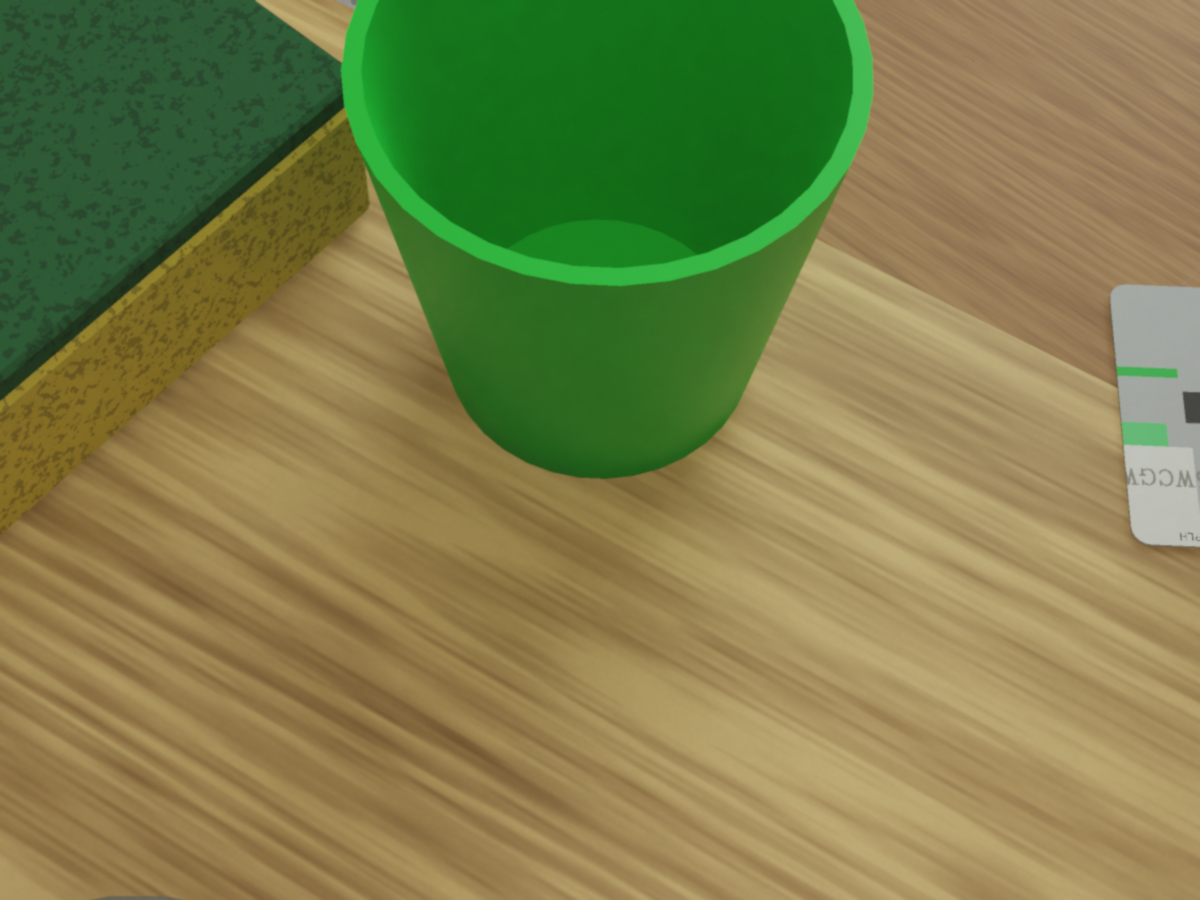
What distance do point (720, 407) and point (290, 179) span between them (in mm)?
85

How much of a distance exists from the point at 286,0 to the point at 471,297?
0.135 metres

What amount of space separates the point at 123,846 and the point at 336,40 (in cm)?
16.8

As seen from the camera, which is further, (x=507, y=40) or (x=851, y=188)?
(x=851, y=188)

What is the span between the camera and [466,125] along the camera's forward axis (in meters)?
0.365

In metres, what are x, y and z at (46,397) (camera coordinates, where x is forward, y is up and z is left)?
(0.352, 0.009, 0.091)

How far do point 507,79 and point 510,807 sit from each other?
123 mm

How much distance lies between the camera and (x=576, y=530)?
1.218 feet

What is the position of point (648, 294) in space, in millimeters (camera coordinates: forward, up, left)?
(305, 22, -7)

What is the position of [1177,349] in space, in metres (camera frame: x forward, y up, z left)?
(0.390, 0.018, -0.105)

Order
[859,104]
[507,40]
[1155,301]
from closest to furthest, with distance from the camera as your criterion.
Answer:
[859,104] → [507,40] → [1155,301]

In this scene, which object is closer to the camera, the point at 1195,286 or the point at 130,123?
the point at 130,123

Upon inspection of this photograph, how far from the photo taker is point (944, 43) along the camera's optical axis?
426 millimetres

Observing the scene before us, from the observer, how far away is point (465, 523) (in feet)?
1.219

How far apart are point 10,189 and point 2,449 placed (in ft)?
0.143

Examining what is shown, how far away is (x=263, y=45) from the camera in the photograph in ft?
1.219

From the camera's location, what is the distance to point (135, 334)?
36.2cm

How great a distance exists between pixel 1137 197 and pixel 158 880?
219 mm

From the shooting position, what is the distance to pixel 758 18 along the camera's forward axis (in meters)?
0.347

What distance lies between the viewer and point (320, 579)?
14.40 inches

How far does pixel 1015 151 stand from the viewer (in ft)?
1.355

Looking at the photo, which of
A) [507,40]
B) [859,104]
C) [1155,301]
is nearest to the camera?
[859,104]

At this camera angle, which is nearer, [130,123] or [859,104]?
[859,104]
